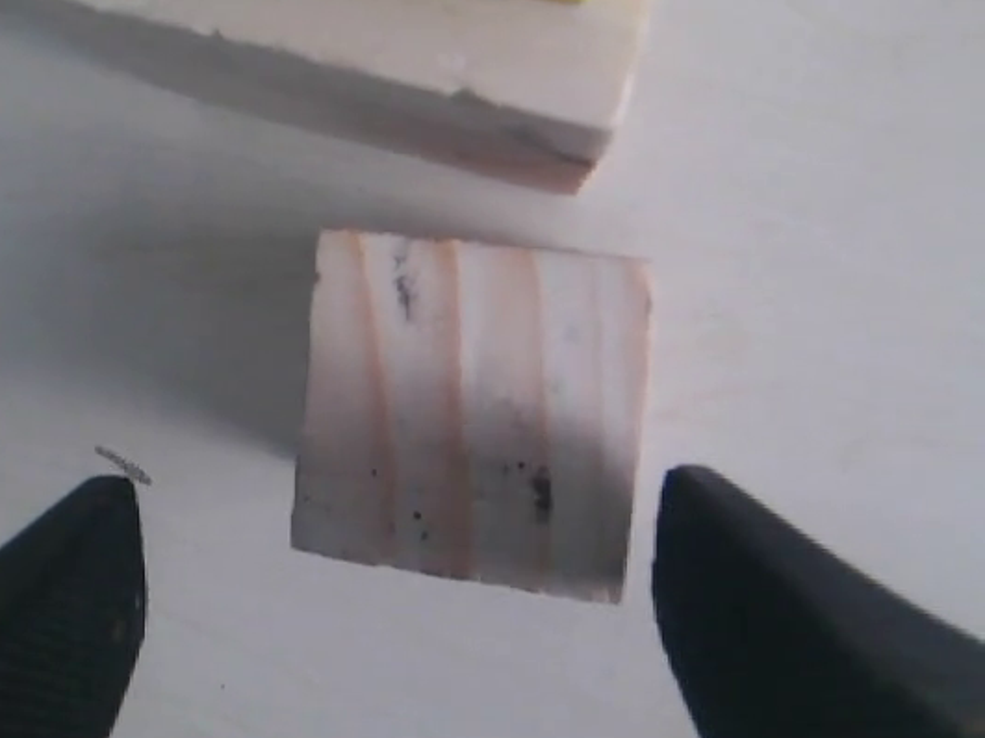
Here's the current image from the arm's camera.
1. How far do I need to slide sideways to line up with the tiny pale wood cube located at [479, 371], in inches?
right 0.5
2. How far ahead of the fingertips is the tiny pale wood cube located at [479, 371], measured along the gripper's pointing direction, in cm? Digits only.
2.0
